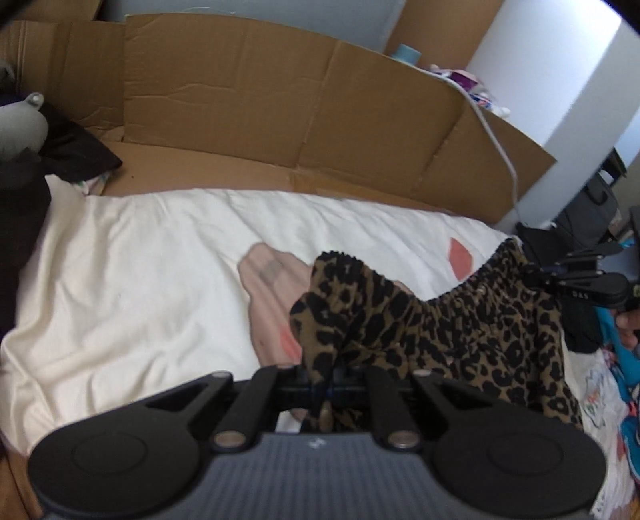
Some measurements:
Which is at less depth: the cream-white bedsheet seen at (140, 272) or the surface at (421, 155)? cream-white bedsheet seen at (140, 272)
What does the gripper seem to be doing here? It seems to be handling a piece of leopard-print fabric over a white cloth.
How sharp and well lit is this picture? The picture is a bit soft and grainy, with a bright patch at the upper right and dimmer areas elsewhere.
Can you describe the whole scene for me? A black gripper reaches in from the bottom of the view toward a leopard-print cloth lying on white fabric with pinkish patches. Brown cardboard stands up behind the fabric, with a pale cable draped over it. Dark cloth and a grey rounded object are at the left, while another black device and part of a hand show at the right.
